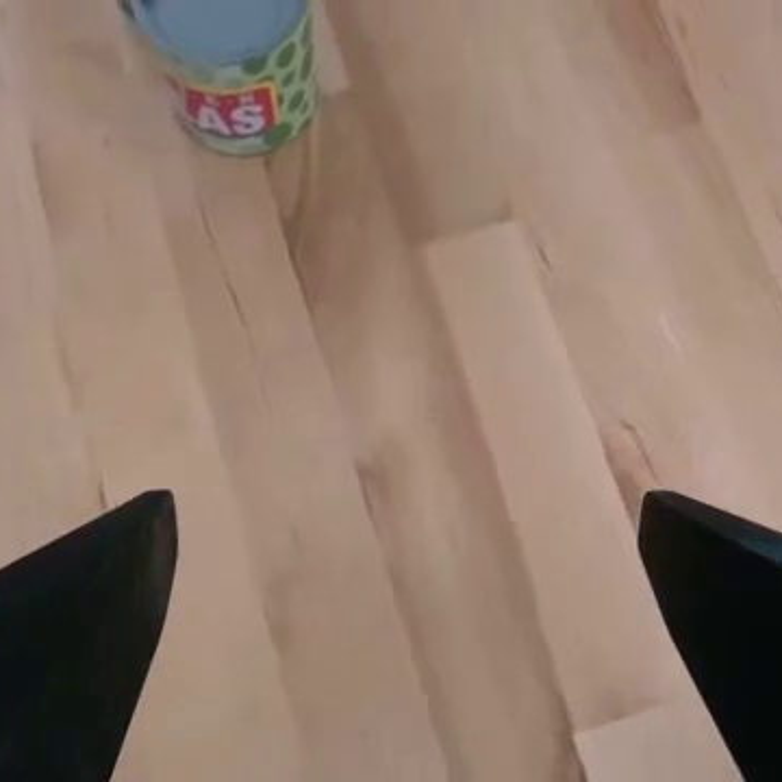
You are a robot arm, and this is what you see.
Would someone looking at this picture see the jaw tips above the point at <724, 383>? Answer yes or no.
no
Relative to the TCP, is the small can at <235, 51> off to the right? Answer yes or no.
no
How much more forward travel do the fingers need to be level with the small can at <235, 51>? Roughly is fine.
about 17 centimetres
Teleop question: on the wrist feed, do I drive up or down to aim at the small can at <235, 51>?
up
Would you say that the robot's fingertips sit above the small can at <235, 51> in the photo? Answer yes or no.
no
